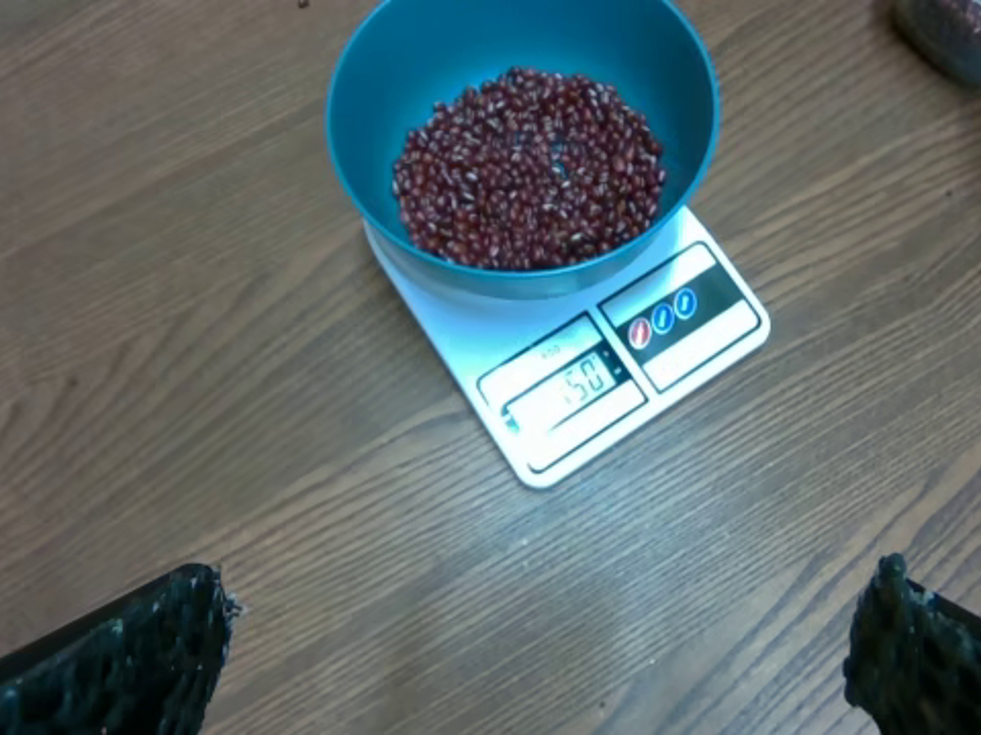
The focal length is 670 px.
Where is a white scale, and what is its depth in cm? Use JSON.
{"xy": [573, 364], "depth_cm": 33.2}
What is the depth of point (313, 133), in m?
0.402
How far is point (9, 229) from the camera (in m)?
0.385
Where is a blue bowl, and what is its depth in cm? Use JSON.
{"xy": [432, 47], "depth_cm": 33.0}
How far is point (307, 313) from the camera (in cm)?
36.4
